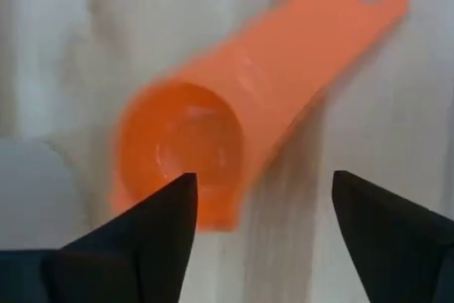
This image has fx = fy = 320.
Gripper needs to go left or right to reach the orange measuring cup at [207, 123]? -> Left, no doubt.
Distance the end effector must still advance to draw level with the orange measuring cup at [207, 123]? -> 0.035 m forward.
